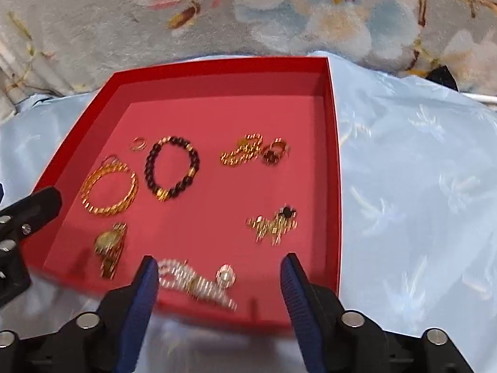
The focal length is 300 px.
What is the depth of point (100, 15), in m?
0.343
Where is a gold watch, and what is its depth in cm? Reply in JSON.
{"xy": [111, 246], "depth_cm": 21.1}
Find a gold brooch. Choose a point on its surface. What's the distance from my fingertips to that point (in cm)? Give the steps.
Where the fingertips would meet: pixel (222, 271), depth ≈ 12.9 cm
Gold brooch: pixel (273, 226), depth ≈ 21.6 cm
Ahead = object depth - fingertip depth = 21.6 - 12.9 = 8.7 cm
Right of the fingertips ≈ 3.9 cm
Down from the fingertips ≈ -0.9 cm
Straight-line distance = sqrt(ahead^2 + right^2 + down^2) = sqrt(8.7^2 + 3.9^2 + (-0.9)^2) = 9.6 cm
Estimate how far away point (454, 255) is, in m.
0.172
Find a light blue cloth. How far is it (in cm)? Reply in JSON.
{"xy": [458, 227], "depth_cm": 18.2}
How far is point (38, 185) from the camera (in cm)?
22.8
